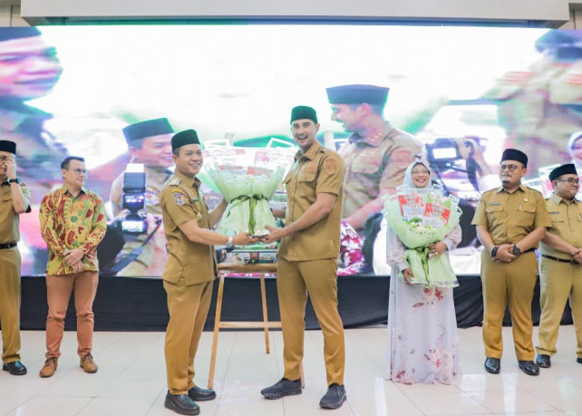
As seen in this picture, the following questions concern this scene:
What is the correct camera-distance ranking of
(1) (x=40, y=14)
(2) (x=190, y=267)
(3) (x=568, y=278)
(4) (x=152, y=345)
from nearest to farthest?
1. (2) (x=190, y=267)
2. (3) (x=568, y=278)
3. (4) (x=152, y=345)
4. (1) (x=40, y=14)

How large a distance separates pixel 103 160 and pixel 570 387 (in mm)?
4857

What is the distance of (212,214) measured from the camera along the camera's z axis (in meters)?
2.94

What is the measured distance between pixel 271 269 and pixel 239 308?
2.17 metres

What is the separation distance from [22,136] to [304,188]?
4.03 metres

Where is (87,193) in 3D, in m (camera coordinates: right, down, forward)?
(-1.65, -0.12, 3.65)

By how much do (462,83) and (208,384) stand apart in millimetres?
4412

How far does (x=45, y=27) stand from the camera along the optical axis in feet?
17.3

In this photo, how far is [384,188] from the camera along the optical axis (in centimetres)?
522

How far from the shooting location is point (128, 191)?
518cm

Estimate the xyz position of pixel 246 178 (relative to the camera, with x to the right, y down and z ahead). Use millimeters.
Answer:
(-279, -186, 2816)

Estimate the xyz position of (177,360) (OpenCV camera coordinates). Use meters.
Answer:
(-0.63, 0.84, 2.52)

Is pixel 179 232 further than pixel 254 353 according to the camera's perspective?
No

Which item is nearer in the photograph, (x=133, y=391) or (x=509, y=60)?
(x=133, y=391)

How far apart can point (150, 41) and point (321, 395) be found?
4375 millimetres

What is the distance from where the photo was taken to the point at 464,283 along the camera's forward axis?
5323mm

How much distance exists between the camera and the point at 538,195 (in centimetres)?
350

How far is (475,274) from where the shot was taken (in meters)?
5.30

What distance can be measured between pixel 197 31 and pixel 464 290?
4.37 m

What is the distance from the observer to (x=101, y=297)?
5.09 meters

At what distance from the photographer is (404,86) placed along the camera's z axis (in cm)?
537

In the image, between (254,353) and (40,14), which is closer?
(254,353)

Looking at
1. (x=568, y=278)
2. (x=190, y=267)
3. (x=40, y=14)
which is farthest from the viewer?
(x=40, y=14)
